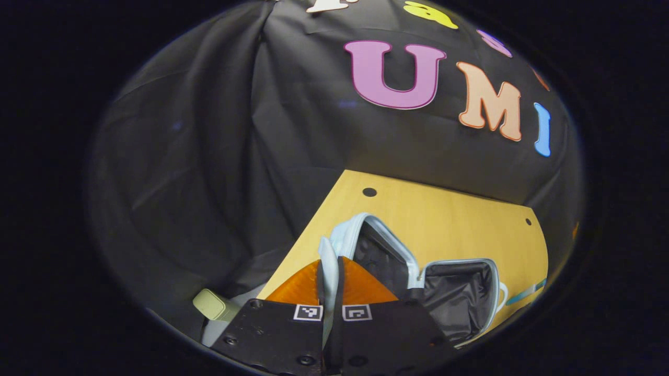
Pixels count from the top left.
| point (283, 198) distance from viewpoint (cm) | 86.8 |
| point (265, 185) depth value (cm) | 76.5 |
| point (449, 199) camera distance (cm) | 55.3 |
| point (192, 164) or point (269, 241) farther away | point (269, 241) |
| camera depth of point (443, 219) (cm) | 47.4 |
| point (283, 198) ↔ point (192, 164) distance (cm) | 53.3 |
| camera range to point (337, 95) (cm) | 50.3 |
